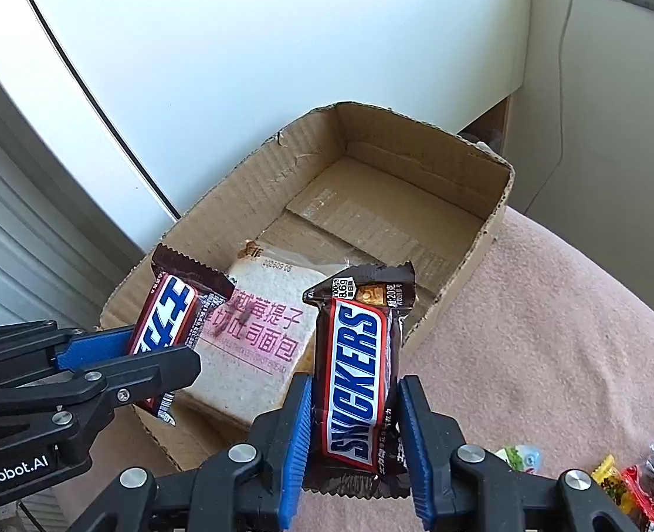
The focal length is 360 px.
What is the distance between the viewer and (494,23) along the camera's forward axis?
1.298ft

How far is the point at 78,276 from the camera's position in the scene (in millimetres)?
355

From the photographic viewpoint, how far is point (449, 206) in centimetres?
26.6

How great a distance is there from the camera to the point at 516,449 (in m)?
0.169

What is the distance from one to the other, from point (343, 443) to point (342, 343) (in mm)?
31

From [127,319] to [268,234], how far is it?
0.425ft

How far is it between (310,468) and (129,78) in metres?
0.240

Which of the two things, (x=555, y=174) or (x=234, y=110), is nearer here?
(x=234, y=110)

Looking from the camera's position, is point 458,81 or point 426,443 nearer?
point 426,443

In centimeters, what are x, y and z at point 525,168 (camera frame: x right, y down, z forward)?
(42.2, -21.9, 67.6)

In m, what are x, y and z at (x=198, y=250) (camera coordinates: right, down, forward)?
(-0.094, -0.012, 0.253)

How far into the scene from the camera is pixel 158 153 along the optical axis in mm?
236

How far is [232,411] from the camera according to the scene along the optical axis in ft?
0.578

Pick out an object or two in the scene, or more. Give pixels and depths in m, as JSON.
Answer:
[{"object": "pink table", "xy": [553, 346], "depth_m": 0.196}]

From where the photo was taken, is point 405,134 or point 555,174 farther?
point 555,174

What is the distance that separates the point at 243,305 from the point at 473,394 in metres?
0.149

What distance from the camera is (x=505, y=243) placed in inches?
9.62

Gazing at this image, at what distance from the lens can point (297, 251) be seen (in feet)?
0.904
